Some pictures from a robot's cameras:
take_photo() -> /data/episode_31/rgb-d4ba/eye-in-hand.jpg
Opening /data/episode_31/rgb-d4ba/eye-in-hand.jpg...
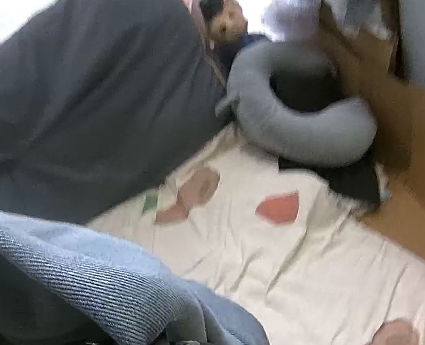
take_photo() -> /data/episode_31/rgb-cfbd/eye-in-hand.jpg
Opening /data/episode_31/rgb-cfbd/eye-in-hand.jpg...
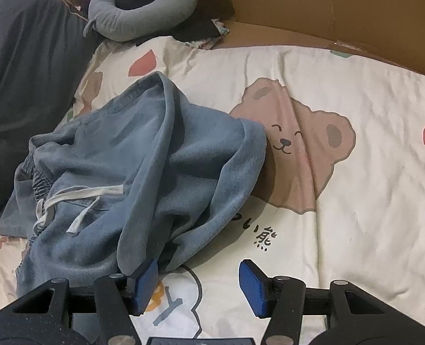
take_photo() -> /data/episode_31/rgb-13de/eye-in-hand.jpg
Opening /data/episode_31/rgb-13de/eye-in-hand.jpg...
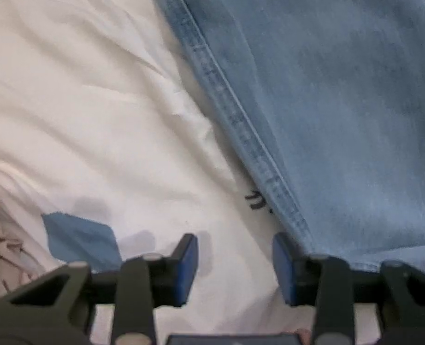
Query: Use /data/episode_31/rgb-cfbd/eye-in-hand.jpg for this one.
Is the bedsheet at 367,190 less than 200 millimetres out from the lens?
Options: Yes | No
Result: No
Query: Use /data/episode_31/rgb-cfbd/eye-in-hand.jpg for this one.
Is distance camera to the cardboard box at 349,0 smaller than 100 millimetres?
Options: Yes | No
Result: No
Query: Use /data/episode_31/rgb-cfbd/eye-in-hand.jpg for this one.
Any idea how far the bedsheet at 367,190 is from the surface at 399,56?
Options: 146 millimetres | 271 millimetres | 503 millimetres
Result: 271 millimetres
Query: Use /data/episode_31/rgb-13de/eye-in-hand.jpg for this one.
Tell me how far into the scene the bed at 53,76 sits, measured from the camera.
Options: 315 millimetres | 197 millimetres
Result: 197 millimetres
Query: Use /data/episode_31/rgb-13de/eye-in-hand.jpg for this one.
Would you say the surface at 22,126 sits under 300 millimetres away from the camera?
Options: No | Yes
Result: Yes
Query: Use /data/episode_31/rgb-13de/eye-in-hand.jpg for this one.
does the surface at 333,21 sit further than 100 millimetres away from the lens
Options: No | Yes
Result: Yes
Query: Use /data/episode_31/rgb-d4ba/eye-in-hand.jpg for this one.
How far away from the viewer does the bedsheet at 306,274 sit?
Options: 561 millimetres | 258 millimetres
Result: 561 millimetres
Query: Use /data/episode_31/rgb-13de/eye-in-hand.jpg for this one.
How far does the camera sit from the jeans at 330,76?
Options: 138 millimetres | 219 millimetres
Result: 219 millimetres
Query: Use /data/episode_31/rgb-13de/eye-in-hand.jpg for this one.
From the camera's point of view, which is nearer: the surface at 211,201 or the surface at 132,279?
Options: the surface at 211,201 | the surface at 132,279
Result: the surface at 132,279
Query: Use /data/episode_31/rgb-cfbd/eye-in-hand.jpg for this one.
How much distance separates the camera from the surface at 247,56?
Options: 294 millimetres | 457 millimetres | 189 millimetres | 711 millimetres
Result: 457 millimetres
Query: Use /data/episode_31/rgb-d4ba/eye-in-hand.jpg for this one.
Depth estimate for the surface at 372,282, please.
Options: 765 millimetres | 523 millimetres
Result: 523 millimetres
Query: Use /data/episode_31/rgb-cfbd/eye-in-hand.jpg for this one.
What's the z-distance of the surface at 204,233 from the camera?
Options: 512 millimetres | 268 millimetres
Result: 268 millimetres
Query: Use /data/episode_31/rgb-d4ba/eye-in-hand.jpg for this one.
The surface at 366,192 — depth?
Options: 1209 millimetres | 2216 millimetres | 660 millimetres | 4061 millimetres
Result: 660 millimetres
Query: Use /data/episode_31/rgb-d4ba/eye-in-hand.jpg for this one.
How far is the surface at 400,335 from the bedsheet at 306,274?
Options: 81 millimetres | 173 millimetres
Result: 173 millimetres
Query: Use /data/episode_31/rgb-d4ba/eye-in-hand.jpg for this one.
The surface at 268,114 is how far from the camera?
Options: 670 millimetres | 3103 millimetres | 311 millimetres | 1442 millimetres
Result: 670 millimetres
